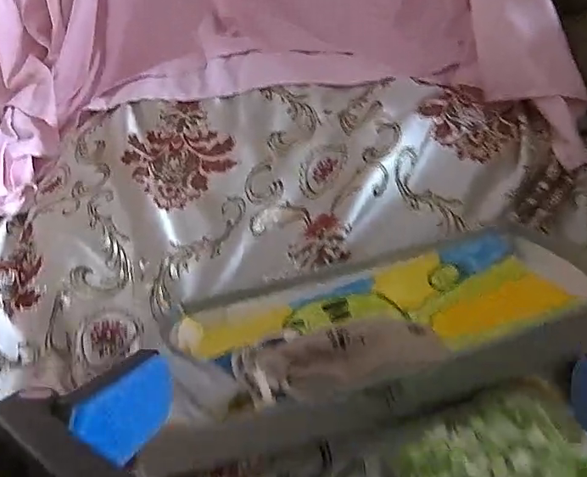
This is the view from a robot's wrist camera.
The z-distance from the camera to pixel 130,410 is 11.5 cm.
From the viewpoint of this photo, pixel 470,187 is 67.7 cm away.
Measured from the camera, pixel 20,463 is 7.7 cm away.
